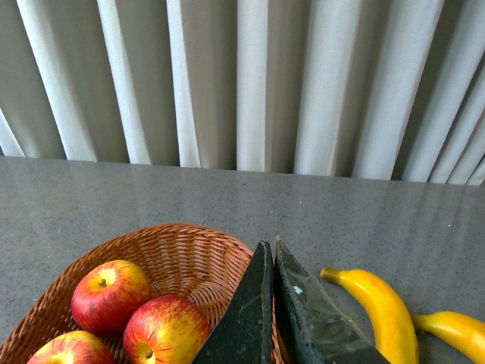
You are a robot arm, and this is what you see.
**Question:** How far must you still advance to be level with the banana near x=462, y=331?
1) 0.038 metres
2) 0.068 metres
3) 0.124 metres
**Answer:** 3

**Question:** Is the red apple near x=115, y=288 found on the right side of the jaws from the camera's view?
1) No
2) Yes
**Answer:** 1

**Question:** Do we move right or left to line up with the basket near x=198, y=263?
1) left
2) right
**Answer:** 1

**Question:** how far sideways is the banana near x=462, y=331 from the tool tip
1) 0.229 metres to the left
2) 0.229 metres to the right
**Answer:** 2

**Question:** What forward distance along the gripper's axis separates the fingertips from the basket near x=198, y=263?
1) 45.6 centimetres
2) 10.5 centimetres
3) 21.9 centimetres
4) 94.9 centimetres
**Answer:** 3

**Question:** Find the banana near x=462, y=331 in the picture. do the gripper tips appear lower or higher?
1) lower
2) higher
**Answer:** 2

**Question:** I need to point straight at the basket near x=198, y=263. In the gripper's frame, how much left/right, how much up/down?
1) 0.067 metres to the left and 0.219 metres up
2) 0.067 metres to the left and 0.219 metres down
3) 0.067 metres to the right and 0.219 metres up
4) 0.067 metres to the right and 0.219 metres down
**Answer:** 2

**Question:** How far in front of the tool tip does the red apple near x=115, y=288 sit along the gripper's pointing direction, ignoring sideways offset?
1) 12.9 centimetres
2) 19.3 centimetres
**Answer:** 1

